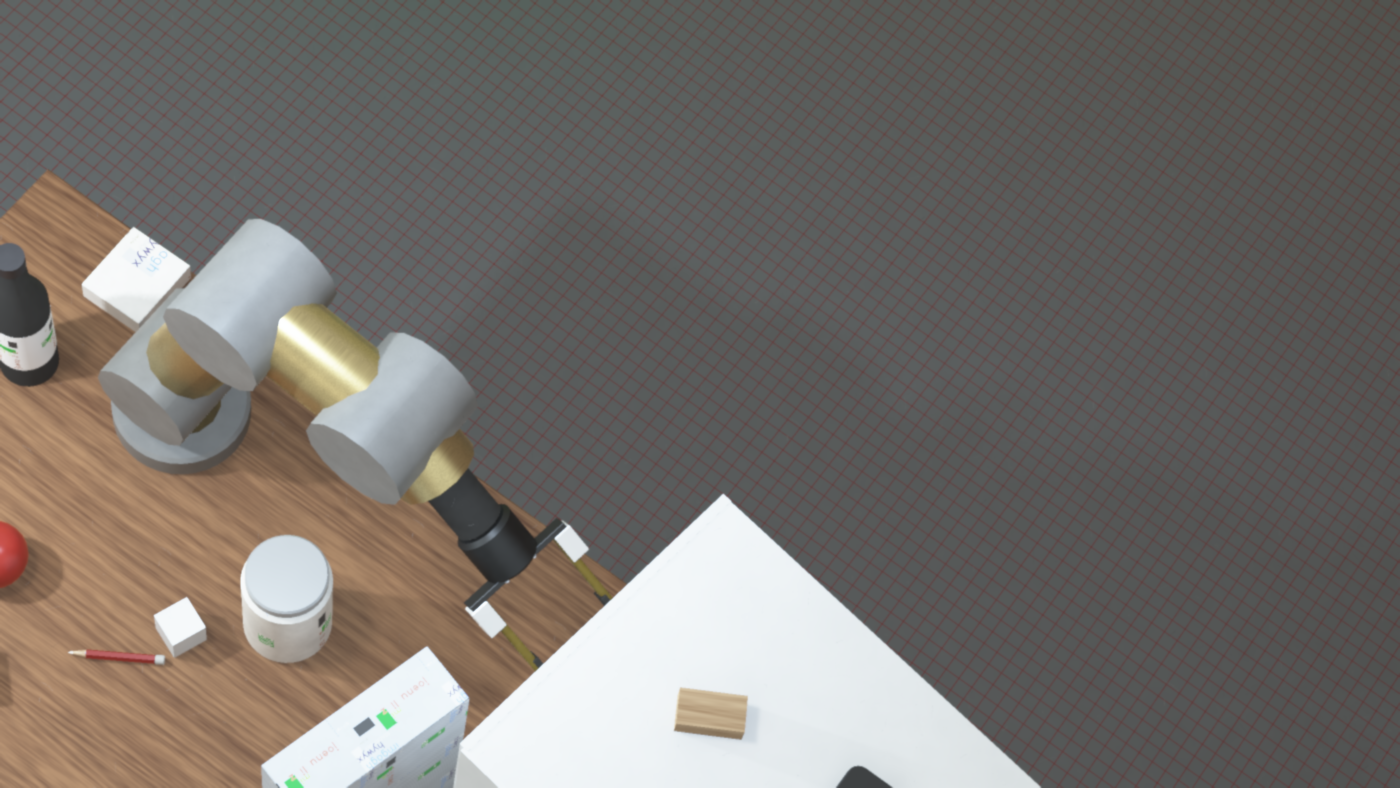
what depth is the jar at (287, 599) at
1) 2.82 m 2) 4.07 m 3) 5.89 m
1) 2.82 m
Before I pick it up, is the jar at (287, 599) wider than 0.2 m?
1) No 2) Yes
1) No
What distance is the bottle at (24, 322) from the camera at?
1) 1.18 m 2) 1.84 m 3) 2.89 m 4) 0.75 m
3) 2.89 m
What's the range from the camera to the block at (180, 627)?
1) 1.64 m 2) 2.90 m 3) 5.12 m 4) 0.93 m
2) 2.90 m
